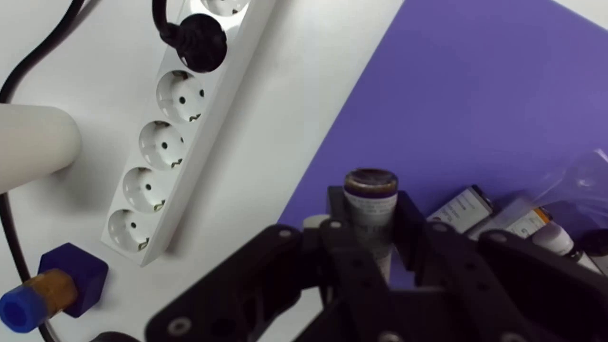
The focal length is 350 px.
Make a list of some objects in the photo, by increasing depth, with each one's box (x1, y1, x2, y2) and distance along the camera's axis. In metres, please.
small labeled bottle: [343, 169, 398, 282], 0.151 m
black power plug: [152, 0, 228, 73], 0.232 m
white cylinder: [532, 221, 574, 256], 0.251 m
purple mat: [280, 0, 608, 226], 0.253 m
small labeled bottle: [427, 185, 494, 233], 0.254 m
white power strip: [101, 0, 276, 266], 0.280 m
white cylinder: [0, 104, 81, 193], 0.287 m
amber vial with blue cap: [0, 269, 78, 333], 0.305 m
purple hexagonal base: [38, 243, 108, 318], 0.348 m

